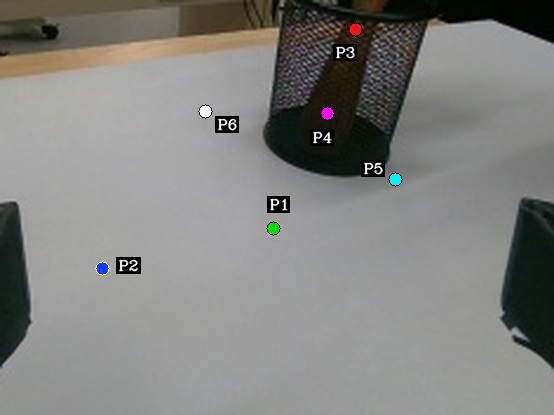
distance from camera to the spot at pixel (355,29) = 10.5 inches
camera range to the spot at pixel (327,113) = 11.7 inches
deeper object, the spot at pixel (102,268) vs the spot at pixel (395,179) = the spot at pixel (395,179)
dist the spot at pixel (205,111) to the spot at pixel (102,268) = 6.6 inches
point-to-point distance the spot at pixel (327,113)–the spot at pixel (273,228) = 3.1 inches
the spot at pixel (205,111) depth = 14.1 inches
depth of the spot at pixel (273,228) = 10.4 inches
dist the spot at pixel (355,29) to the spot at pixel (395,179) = 3.9 inches
